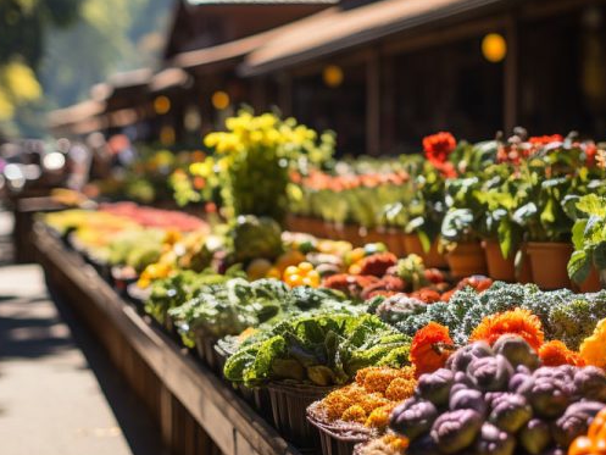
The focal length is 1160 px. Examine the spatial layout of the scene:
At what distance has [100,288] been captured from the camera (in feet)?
33.0

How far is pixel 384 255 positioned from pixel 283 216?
8.54ft

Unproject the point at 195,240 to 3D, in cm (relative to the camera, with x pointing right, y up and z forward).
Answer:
(-85, -11, 926)

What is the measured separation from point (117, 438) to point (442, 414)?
475cm

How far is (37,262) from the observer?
20.2 meters

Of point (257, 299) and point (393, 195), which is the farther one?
point (393, 195)

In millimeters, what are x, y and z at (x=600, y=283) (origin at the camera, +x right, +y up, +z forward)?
(1163, -219, 4526)

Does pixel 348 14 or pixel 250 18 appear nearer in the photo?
pixel 348 14

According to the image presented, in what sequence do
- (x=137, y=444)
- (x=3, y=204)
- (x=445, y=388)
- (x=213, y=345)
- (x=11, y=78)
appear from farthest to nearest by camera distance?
(x=11, y=78) → (x=3, y=204) → (x=137, y=444) → (x=213, y=345) → (x=445, y=388)

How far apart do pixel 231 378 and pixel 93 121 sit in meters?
48.7

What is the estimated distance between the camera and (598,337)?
3789 millimetres

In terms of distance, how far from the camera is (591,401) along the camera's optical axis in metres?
2.97

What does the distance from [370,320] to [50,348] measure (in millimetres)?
7074

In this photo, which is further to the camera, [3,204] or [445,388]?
[3,204]

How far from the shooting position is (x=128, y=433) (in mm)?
7656

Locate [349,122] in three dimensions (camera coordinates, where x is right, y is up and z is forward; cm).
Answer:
(102, 231, 2557)

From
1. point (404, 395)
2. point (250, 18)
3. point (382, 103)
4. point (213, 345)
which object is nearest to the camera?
point (404, 395)

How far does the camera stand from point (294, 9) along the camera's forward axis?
36.1 meters

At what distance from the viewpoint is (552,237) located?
5.15 m

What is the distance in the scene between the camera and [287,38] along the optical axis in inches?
885

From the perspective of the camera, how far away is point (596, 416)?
2814 mm

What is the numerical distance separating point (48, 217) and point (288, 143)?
8724 mm

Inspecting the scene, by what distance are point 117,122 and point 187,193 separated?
116ft
